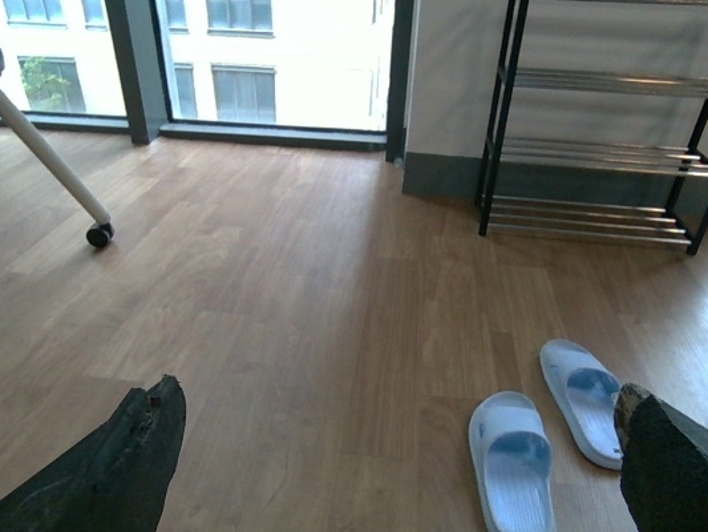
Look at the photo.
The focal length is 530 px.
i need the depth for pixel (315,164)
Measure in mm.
1668 mm.
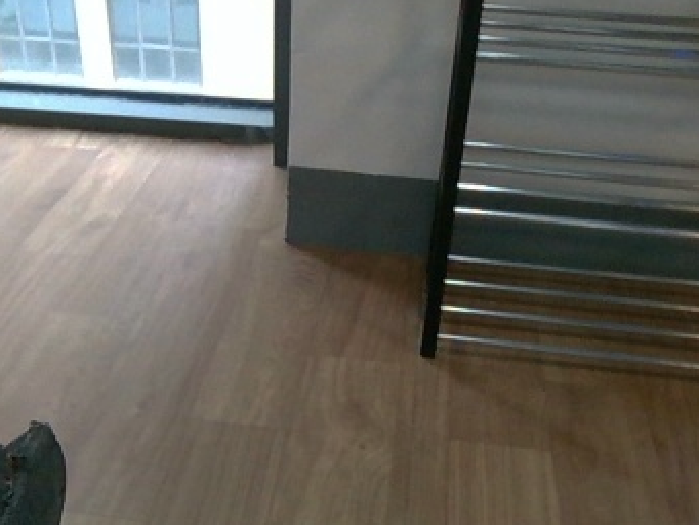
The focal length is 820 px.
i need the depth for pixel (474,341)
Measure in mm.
962 mm.
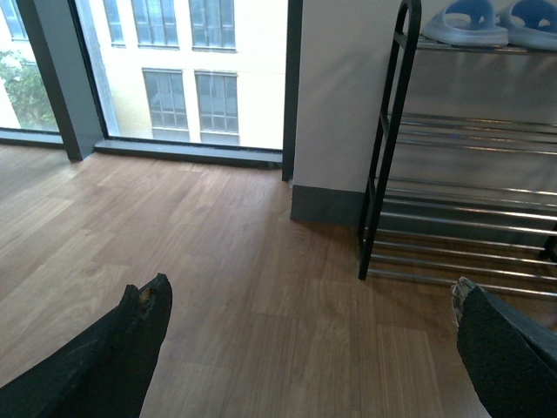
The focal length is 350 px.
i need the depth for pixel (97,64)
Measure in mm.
1434 mm.
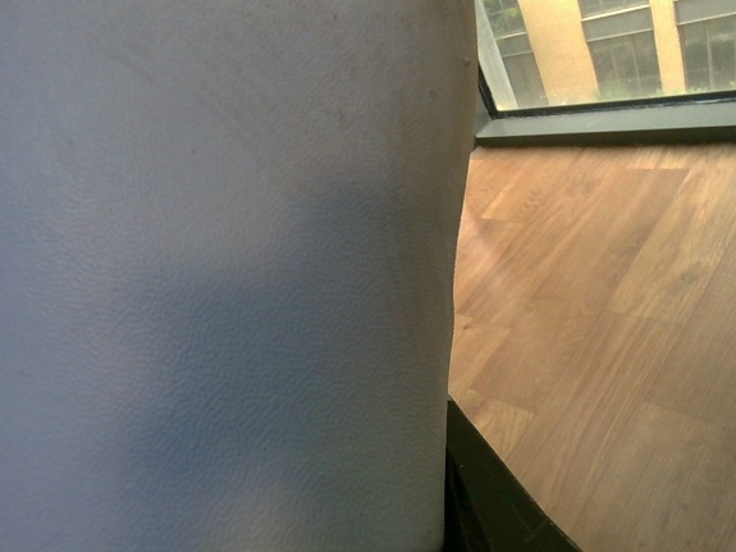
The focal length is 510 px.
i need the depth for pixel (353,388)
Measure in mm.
66 mm.
